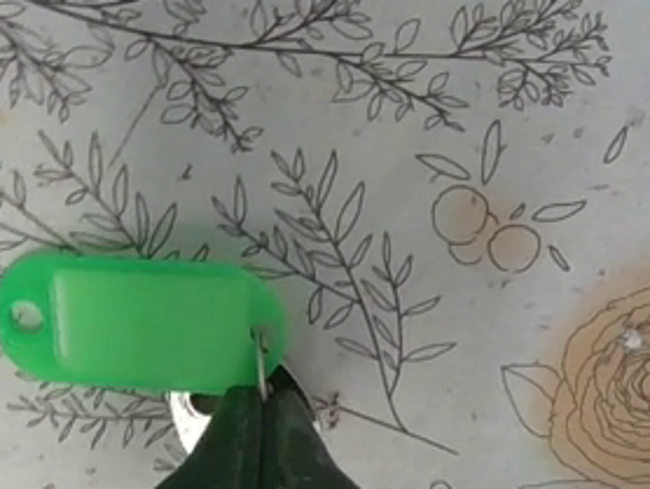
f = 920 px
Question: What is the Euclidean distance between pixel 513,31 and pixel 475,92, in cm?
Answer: Approximately 1.0 cm.

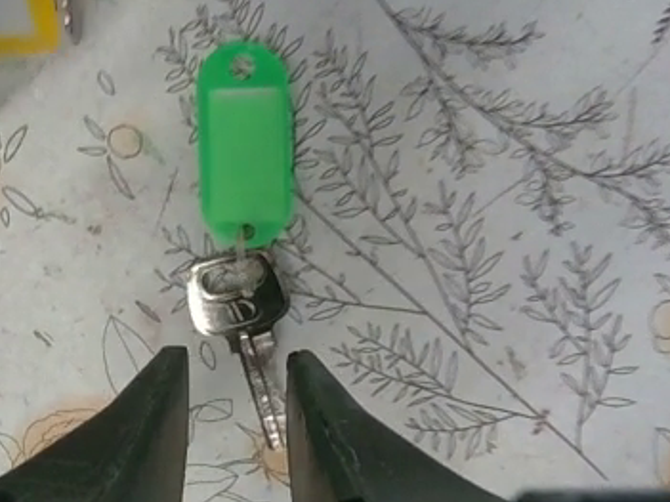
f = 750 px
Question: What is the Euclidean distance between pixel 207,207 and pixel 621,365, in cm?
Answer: Approximately 11.0 cm.

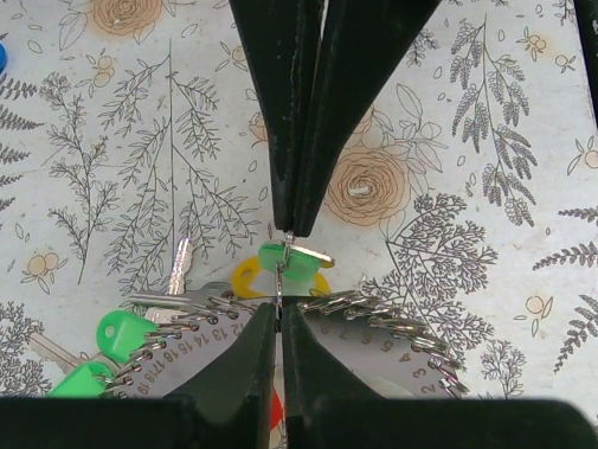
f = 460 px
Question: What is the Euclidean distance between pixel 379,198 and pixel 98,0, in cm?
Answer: Approximately 19.8 cm.

